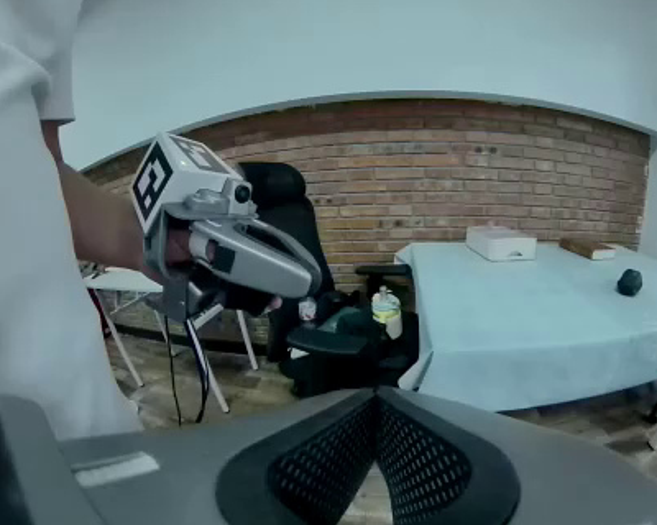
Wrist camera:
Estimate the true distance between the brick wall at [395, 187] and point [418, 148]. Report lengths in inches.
Roughly 8.5 in in a straight line.
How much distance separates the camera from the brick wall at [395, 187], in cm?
Roughly 113.0 cm from the viewpoint.
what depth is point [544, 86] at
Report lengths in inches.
It's roughly 27.0 in from the lens.
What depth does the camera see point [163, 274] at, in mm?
Around 218 mm.
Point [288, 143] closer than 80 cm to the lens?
No.
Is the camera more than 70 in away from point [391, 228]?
No.
